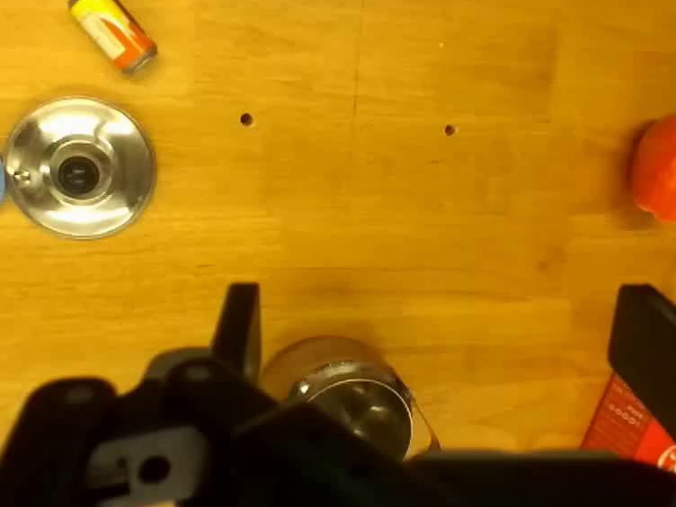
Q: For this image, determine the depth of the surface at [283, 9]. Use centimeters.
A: Close to 45.0 cm.
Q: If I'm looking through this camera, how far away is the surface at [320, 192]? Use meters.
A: 0.495 m.
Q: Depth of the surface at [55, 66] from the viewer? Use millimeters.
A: I'd estimate 418 mm.
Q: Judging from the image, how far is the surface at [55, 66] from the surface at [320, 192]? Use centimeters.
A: I'd say 20.1 cm.
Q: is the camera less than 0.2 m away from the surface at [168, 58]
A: No
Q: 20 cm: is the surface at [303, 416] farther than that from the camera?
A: No
